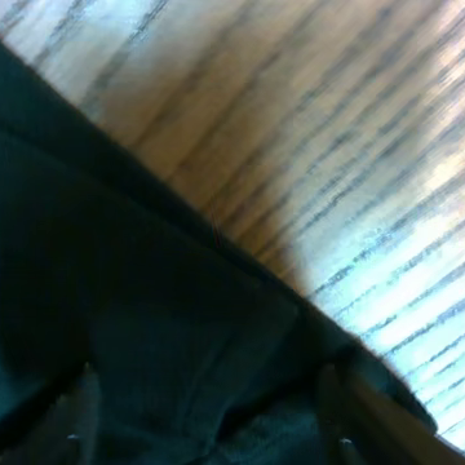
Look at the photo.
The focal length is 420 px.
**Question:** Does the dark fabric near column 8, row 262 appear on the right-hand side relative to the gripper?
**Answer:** No.

